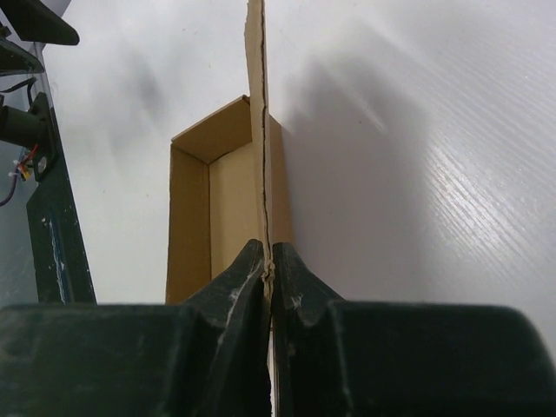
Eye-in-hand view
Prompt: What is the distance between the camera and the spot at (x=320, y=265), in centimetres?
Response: 26.6 cm, roughly.

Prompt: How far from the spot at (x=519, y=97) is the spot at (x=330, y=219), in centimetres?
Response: They're about 14.7 cm apart.

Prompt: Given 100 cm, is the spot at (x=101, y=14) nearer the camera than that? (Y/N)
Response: Y.

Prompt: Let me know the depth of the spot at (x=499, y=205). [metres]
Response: 0.207 m or so.

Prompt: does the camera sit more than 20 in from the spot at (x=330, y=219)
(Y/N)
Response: N.

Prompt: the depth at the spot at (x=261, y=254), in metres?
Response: Roughly 0.122 m from the viewpoint.

